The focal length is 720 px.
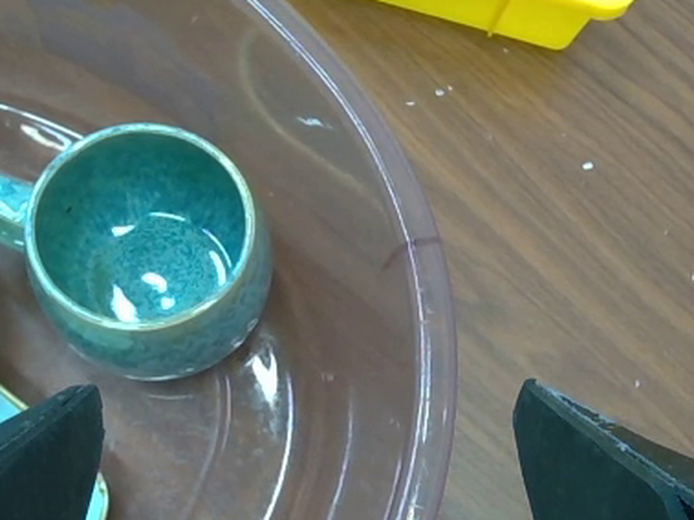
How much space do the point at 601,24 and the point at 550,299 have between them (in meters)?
0.184

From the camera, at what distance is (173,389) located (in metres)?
0.353

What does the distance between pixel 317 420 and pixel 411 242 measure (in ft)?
0.536

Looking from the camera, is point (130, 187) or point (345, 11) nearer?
point (130, 187)

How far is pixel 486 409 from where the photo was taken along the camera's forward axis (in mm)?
371

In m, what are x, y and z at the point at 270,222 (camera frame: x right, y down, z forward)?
(-0.035, -0.017, 0.327)

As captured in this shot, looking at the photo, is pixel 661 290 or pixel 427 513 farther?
pixel 661 290

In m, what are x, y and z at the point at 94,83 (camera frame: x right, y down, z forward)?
(-0.126, -0.088, 0.360)

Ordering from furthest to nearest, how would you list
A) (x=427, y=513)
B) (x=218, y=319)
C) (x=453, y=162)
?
(x=453, y=162) → (x=218, y=319) → (x=427, y=513)

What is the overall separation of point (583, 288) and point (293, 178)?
0.642 ft

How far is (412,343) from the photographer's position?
21.5 centimetres

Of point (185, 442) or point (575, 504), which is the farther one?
point (185, 442)

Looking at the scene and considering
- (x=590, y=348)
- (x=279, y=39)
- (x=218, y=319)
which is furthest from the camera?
(x=590, y=348)

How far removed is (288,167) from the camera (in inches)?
11.19

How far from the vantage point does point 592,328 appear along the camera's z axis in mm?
394

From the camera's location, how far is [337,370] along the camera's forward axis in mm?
367

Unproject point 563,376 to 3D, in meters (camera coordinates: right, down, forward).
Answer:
(0.114, 0.062, 0.383)

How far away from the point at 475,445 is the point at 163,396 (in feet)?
0.522

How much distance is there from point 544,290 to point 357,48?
17.6cm

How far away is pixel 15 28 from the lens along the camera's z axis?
344mm

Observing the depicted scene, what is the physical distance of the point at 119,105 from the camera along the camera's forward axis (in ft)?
1.195

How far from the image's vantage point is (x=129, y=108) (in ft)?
1.188

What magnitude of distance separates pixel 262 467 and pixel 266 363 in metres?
0.052
